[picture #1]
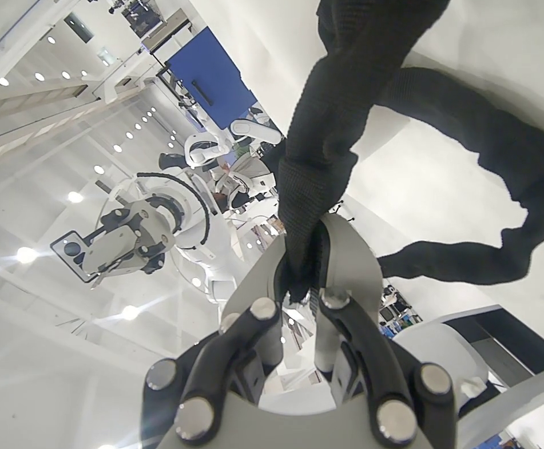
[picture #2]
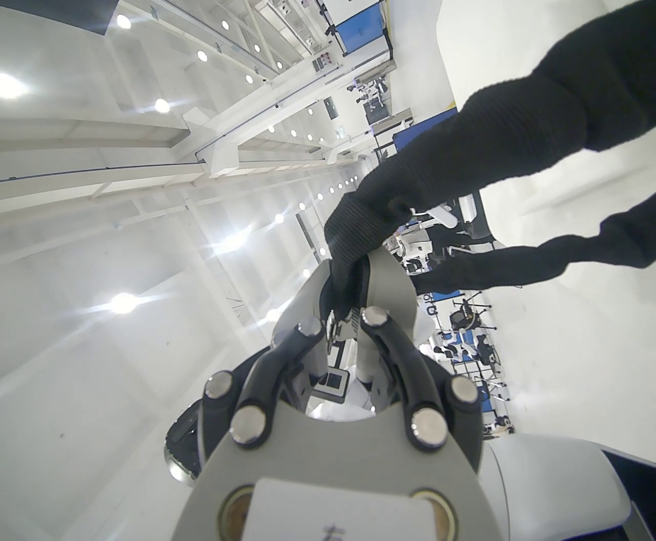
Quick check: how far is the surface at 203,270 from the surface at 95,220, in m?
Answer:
1.98
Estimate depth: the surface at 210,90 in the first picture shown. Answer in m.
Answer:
1.41
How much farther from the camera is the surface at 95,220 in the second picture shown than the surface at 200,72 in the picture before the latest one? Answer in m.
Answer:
2.28
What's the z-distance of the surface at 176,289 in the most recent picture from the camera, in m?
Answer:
4.47
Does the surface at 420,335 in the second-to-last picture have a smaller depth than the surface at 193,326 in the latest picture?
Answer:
yes
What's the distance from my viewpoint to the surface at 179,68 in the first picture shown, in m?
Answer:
1.38
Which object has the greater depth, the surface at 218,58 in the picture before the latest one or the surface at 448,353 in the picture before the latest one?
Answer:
surface at 218,58 in the picture before the latest one
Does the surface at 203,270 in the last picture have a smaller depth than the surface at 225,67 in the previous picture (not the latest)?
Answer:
no
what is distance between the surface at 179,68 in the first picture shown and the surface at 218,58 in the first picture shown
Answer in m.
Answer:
0.20
